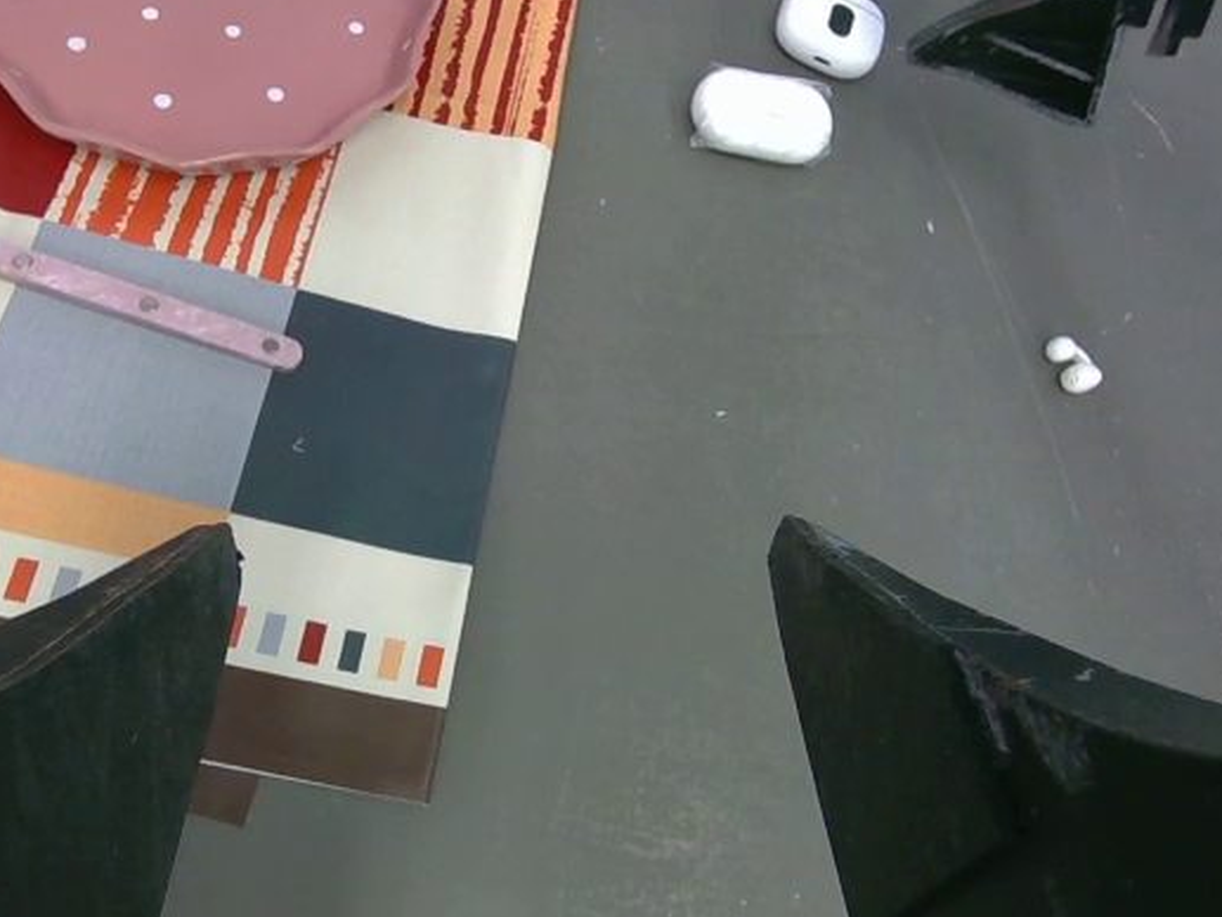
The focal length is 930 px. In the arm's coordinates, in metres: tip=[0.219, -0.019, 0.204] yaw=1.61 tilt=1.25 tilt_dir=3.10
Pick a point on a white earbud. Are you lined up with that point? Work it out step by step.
White earbud: at (1083, 376)
Going straight down, the gripper lands at: (378, 671)
Gap right in the image ≈ 0.318 m
Gap up in the image ≈ 0.141 m
Image right, in the arm's axes = (cos(yaw), sin(yaw)) = (cos(1.61), sin(1.61)) = (-0.039, 0.999)
Image up, in the arm's axes = (-sin(yaw), cos(yaw)) = (-0.999, -0.039)
Move = gap right · image right + gap up · image up = 0.318 · (-0.039, 0.999) + 0.141 · (-0.999, -0.039) = (-0.153, 0.312) m
Target = tip + move = (0.219, -0.019) + (-0.153, 0.312) = (0.066, 0.293) m
Length of the move = √((-0.153)² + 0.312²) = 0.347 m
Lined up (within 0.02 m)? 0.347 ≥ 0.02, so no
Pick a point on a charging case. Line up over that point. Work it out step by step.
Charging case: at (830, 29)
Going straight down, the gripper lands at: (378, 671)
Gap right in the image ≈ 0.199 m
Gap up in the image ≈ 0.303 m
Image right, in the arm's axes = (cos(yaw), sin(yaw)) = (cos(1.61), sin(1.61)) = (-0.039, 0.999)
Image up, in the arm's axes = (-sin(yaw), cos(yaw)) = (-0.999, -0.039)
Move = gap right · image right + gap up · image up = 0.199 · (-0.039, 0.999) + 0.303 · (-0.999, -0.039) = (-0.310, 0.187) m
Target = tip + move = (0.219, -0.019) + (-0.310, 0.187) = (-0.091, 0.168) m
Length of the move = √((-0.310)² + 0.187²) = 0.362 m
Lined up already (within 0.02 m)? 0.362 ≥ 0.02, so no
